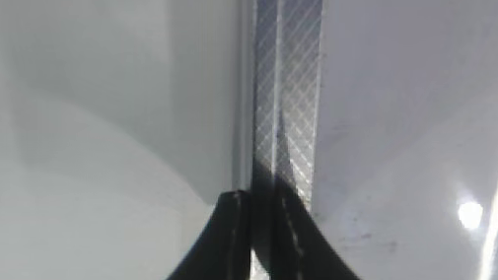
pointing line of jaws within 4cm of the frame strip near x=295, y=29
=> Nope
